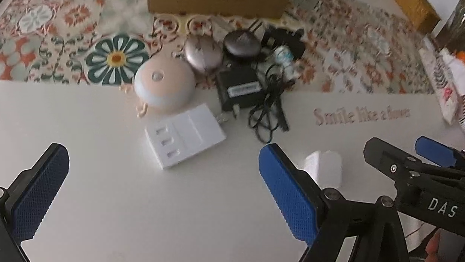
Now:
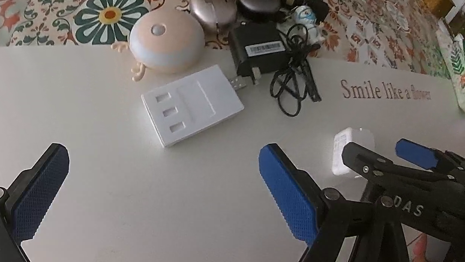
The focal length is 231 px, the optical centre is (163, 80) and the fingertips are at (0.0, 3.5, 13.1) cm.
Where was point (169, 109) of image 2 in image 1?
[167, 140]
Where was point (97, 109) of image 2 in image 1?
[108, 139]
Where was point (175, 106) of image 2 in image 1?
[171, 137]
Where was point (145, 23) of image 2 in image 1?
[146, 70]
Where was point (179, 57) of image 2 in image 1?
[174, 99]
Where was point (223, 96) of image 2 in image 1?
[209, 129]
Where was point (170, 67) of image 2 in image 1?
[167, 106]
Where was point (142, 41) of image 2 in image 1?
[145, 85]
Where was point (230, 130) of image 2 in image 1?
[216, 155]
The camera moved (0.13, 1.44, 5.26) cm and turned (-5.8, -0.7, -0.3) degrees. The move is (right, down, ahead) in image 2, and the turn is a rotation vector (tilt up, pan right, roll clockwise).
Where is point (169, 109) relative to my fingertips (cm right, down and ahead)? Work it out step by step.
Same point in image 1: (167, 140)
Lens distortion: small
Corrected for the turn = (167, 140) rotated by (5.8, 0.7, 0.3) degrees = (169, 116)
Parallax in y = 116 - 109 = 7 px, too small to triangulate
Estimated depth ≈ 18.5 cm
Right of the camera = (x - centre x) * depth / focal length = (169 - 163) * 18.5 / 231 = 0.5 cm
Down from the camera = (y - centre y) * depth / focal length = (109 - 80) * 18.5 / 231 = 2.3 cm
Offset = (right, down, depth) - fingertips = (0.5, 2.3, 18.5) - (0.0, 3.5, 13.1) = (0.5, -1.2, 5.4) cm
Would closing now pinch that exact spot? no
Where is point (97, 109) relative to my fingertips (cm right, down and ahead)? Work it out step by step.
Same point in image 1: (108, 139)
Lens distortion: too large to triangulate
Estimated depth ≈ 20.4 cm
Right of the camera ≈ -6.0 cm
Down from the camera ≈ 2.7 cm
Offset = (right, down, depth) - fingertips = (-6.0, 2.7, 20.4) - (0.0, 3.5, 13.1) = (-6.0, -0.8, 7.3) cm
Would closing now pinch that exact spot? no
